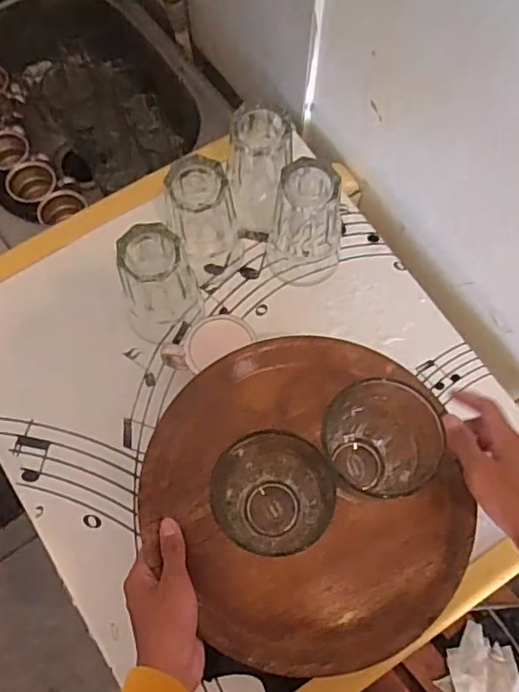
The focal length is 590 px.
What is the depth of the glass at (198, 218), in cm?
65.0
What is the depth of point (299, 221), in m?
0.612
